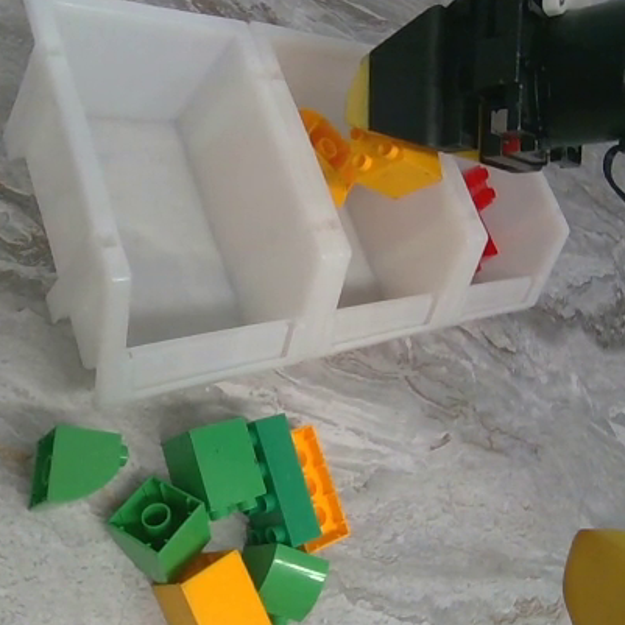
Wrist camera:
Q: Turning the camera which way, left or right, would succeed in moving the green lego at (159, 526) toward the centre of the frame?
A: left
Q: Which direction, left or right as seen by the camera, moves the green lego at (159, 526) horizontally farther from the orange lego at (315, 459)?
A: left
